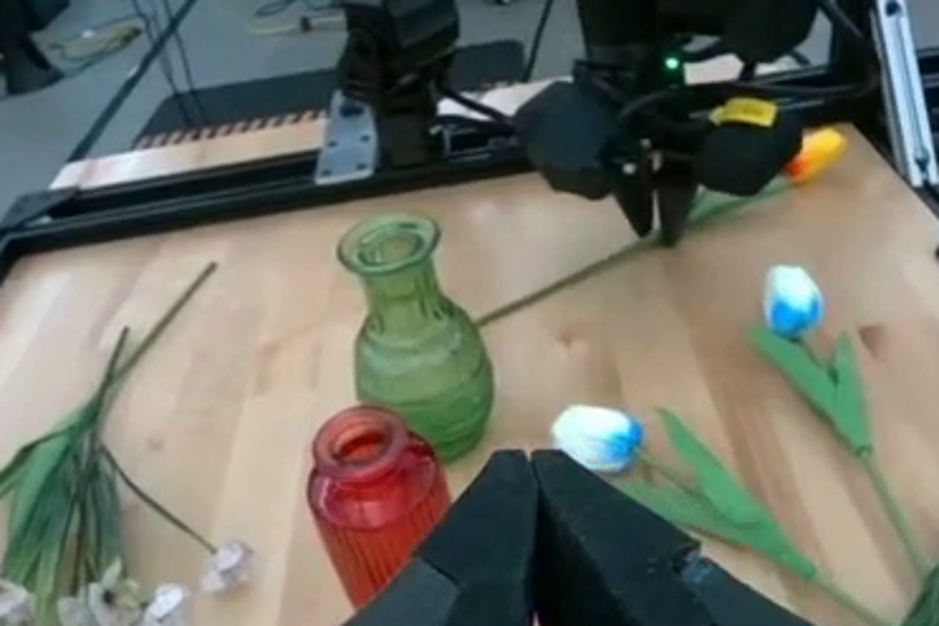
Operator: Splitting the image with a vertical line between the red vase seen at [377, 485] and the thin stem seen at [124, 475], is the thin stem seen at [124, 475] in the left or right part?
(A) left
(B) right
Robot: (A) left
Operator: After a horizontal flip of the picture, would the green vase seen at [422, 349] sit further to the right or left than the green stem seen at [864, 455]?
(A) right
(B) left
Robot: (A) right
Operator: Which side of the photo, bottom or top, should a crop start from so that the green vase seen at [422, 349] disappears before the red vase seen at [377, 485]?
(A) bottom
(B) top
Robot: (B) top
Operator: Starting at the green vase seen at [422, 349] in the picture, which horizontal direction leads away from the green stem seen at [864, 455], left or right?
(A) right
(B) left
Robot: (B) left
